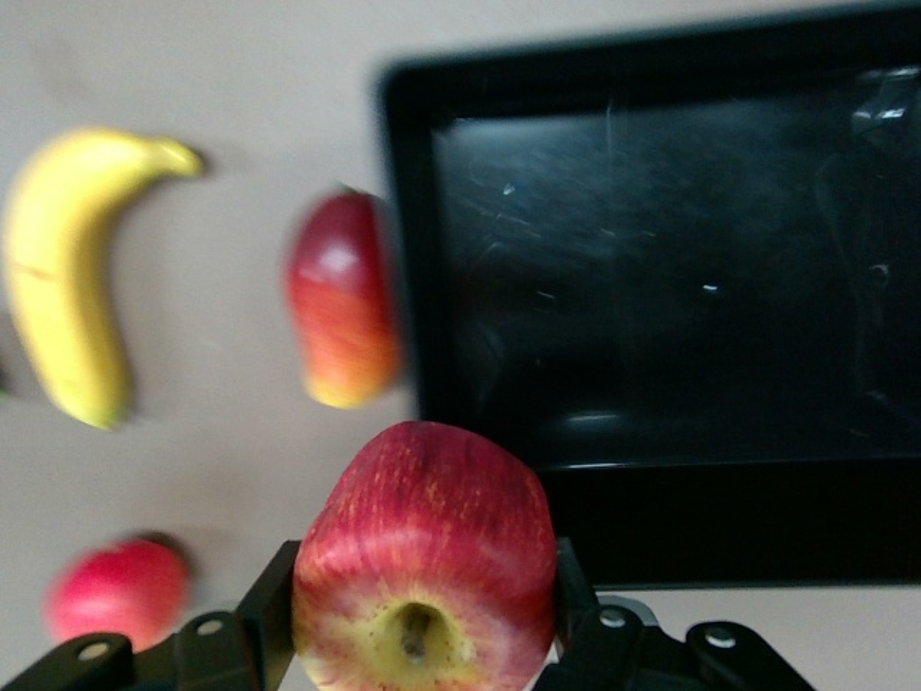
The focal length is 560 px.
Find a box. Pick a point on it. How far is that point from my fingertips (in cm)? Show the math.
Where the fingertips would meet: at (430, 562), depth ≈ 16.4 cm
Box: at (655, 310), depth ≈ 31.5 cm
Ahead = object depth − fingertip depth = 31.5 − 16.4 = 15.1 cm
Right of the fingertips ≈ 11.8 cm
Down from the fingertips ≈ -8.6 cm
Total distance = √(ahead² + right² + down²) = √(15.1² + 11.8² + (-8.6)²) = 21.0 cm
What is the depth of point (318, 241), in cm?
27.4
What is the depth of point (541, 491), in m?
0.160
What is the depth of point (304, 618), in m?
0.128
